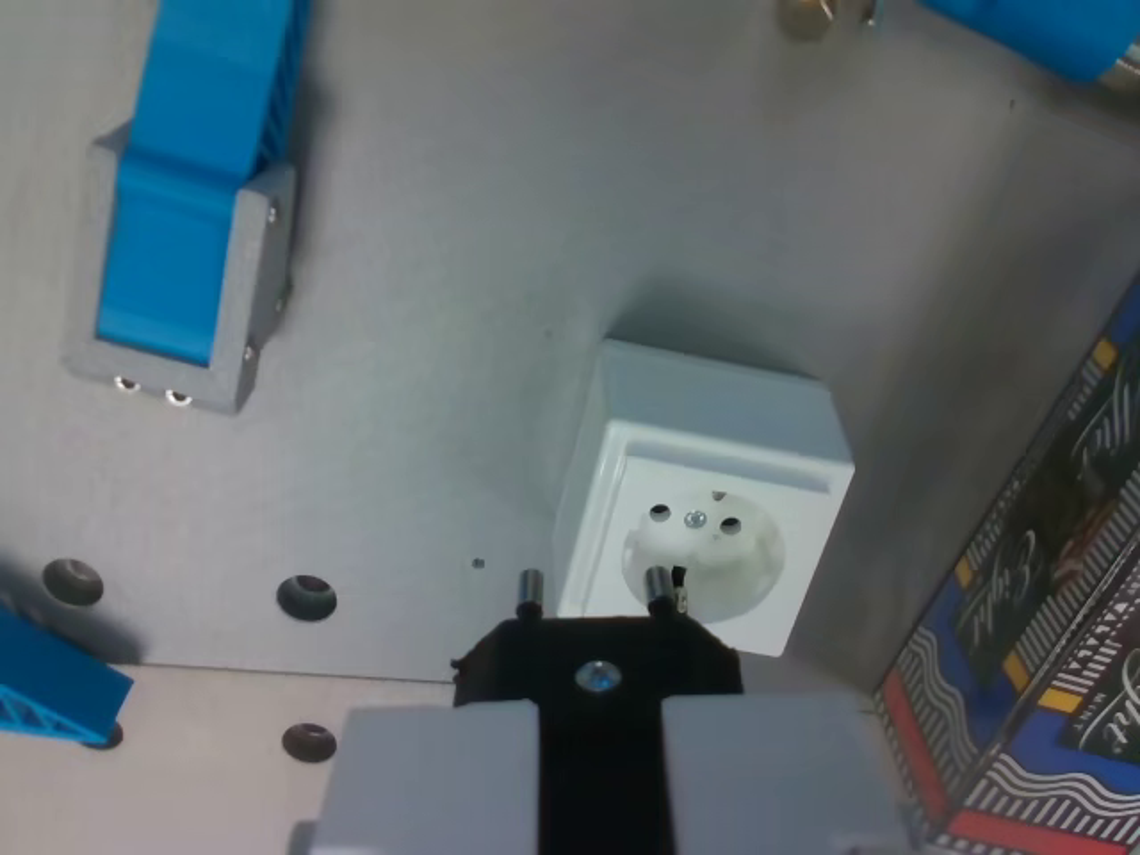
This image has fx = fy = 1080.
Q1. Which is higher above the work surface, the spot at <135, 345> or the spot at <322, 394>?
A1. the spot at <135, 345>

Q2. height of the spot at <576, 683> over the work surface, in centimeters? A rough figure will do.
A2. 18 centimetres

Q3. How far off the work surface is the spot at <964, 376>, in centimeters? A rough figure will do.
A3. 0 centimetres

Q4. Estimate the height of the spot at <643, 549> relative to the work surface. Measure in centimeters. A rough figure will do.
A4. 4 centimetres

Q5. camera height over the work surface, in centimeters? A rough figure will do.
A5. 27 centimetres

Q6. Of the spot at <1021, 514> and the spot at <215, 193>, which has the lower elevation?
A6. the spot at <1021, 514>

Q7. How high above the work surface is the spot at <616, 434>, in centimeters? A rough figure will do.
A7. 5 centimetres

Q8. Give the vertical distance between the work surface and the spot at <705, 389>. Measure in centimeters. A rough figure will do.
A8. 2 centimetres

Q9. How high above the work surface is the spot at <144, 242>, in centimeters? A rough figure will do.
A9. 4 centimetres

